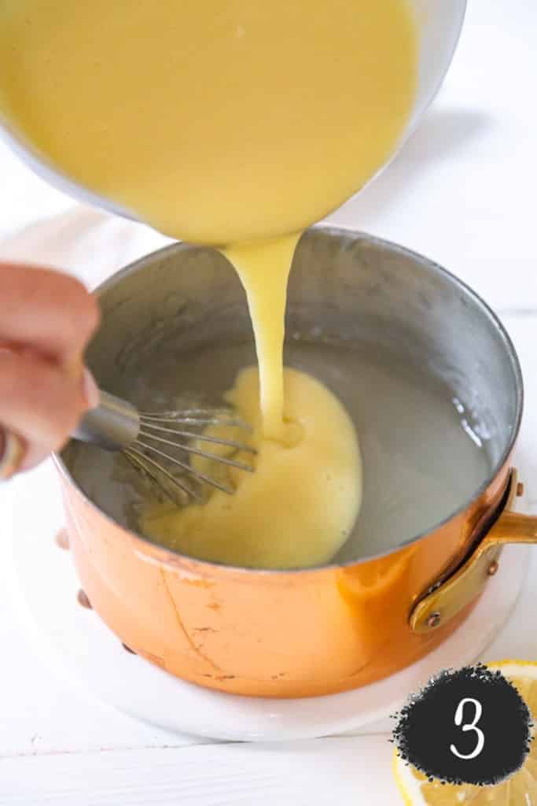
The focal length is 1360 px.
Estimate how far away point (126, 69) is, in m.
0.414
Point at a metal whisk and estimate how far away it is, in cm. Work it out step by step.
Location: (161, 441)
Opposite edges: (80, 422), (253, 468)
Apparent size = sqrt((253 - 80)^2 + (468 - 422)^2) = 179 px
Physical size: about 6.8 cm
Distance from the camera = focal length * physical size / apparent size = 1360 * 6.8 / 179 = 51.7 cm
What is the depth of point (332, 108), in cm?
43.2
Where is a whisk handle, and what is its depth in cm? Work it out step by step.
Location: (109, 424)
Opposite edges: (72, 435), (138, 415)
Apparent size = sqrt((138 - 72)^2 + (435 - 415)^2) = 69 px
Physical size: about 2.4 cm
Distance from the camera = focal length * physical size / apparent size = 1360 * 2.4 / 69 = 47.3 cm
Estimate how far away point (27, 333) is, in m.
0.381
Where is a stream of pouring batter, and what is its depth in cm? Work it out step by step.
Location: (267, 318)
Opposite edges: (262, 242), (274, 439)
Apparent size = sqrt((274 - 262)^2 + (439 - 242)^2) = 197 px
Physical size: about 7.4 cm
Distance from the camera = focal length * physical size / apparent size = 1360 * 7.4 / 197 = 51.1 cm
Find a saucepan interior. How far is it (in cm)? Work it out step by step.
Location: (347, 342)
Opposite edges: (100, 330), (518, 407)
Apparent size = sqrt((518 - 100)^2 + (407 - 330)^2) = 425 px
Physical size: about 18.0 cm
Distance from the camera = focal length * physical size / apparent size = 1360 * 18.0 / 425 = 57.6 cm
